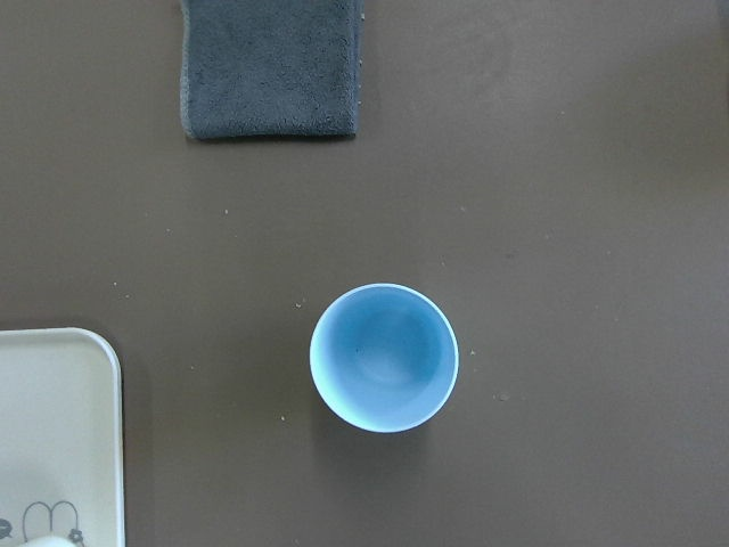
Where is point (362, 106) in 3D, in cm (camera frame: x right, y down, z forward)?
(-0.2, -11.5, 36.7)

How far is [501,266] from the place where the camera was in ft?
1.151

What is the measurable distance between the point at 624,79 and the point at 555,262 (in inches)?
5.17

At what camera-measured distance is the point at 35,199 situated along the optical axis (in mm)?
388

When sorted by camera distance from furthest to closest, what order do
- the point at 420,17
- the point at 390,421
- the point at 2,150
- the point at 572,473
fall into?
the point at 2,150
the point at 420,17
the point at 572,473
the point at 390,421

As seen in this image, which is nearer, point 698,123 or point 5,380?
point 698,123

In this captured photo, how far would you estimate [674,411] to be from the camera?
333mm

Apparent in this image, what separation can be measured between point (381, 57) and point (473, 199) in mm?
119

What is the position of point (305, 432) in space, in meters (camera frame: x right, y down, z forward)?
(-0.041, 0.109, 0.357)

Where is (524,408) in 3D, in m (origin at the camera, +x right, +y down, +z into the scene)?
(0.103, 0.089, 0.343)

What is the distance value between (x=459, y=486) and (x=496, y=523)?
3.3cm

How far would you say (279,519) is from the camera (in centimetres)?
35.5

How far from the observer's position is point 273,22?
1.207 feet

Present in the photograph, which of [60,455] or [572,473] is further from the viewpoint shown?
[60,455]

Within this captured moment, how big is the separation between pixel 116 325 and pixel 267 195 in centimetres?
14.2

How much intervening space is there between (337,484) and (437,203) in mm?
201

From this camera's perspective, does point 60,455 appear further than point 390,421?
Yes

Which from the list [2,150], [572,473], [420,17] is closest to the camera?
[572,473]

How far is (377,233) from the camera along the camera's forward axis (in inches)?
14.21

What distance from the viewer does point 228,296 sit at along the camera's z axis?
0.368 metres

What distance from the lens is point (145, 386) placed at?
0.370 m

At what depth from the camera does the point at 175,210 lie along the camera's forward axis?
0.376 m

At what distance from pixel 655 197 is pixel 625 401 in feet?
0.438
